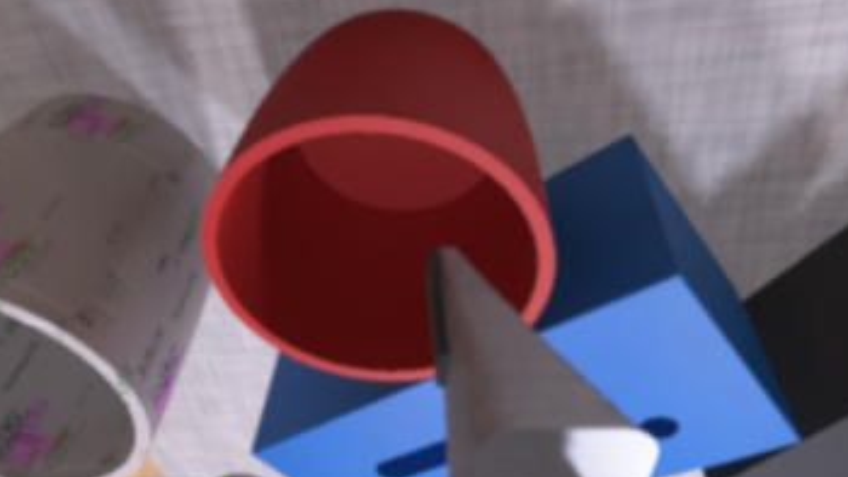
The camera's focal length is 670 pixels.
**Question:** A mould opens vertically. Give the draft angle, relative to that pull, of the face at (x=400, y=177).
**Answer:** 90°

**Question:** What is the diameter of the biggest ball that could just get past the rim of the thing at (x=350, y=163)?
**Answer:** 6.4 cm

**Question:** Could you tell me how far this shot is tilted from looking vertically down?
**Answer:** 40°

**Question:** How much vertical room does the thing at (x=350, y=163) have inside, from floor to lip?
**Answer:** 5.5 cm

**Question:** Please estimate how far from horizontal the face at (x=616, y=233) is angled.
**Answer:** 90°

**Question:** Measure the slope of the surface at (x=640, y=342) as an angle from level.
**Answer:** 0°

